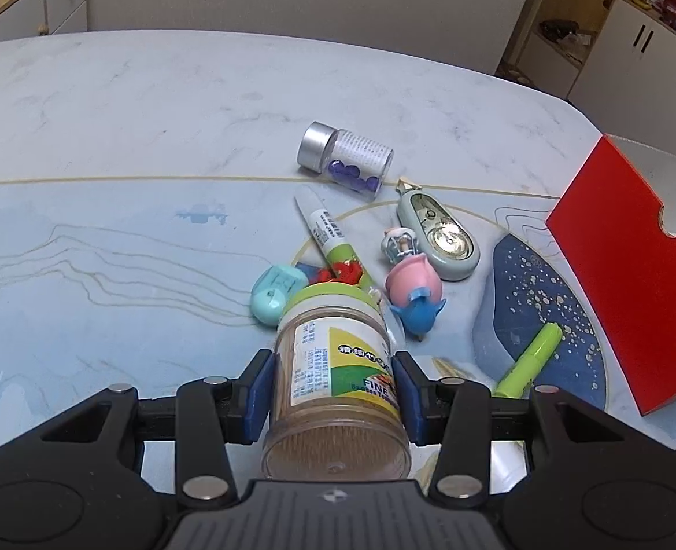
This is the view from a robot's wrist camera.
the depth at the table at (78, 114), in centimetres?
About 33.2 centimetres from the camera.
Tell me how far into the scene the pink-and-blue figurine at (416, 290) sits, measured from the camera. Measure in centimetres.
Looks like 24.4 centimetres.
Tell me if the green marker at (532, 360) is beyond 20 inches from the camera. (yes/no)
no
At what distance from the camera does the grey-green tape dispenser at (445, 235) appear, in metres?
0.311 metres or so.
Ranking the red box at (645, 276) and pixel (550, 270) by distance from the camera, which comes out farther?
Pixel (550, 270) is the more distant one.
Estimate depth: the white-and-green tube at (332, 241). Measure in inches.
11.0 inches or so.
